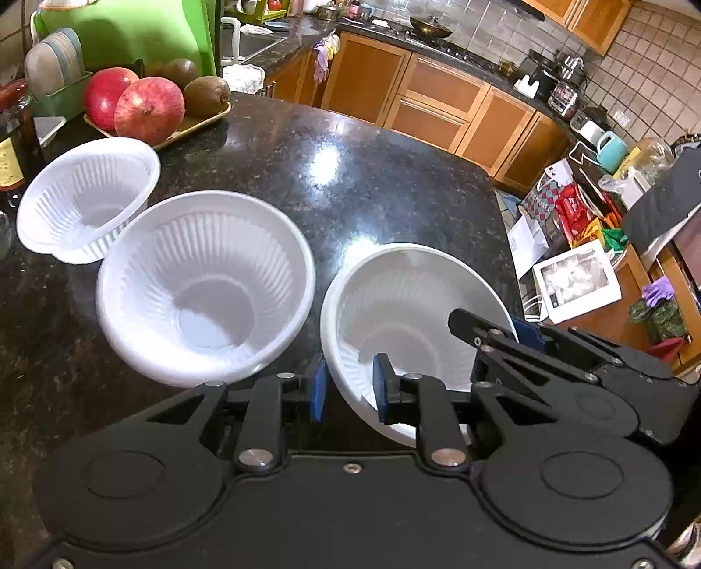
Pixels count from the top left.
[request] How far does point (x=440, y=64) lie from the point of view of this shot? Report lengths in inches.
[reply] 72.4 inches.
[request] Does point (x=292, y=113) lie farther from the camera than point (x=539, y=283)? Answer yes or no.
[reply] No.
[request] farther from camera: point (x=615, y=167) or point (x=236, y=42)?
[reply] Point (x=615, y=167).
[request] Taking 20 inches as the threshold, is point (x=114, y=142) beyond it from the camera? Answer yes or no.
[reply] No.
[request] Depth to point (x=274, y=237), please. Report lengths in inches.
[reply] 8.6 inches.
